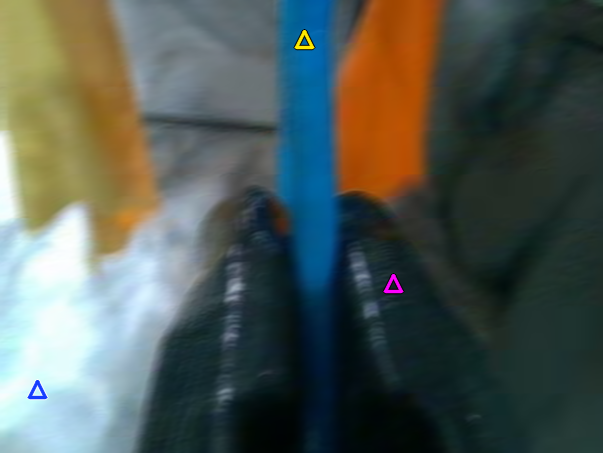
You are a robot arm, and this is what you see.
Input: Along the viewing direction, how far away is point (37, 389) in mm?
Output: 758 millimetres.
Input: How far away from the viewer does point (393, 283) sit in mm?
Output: 68 millimetres.
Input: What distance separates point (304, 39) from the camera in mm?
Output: 80 millimetres.
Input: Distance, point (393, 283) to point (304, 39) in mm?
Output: 38 millimetres.
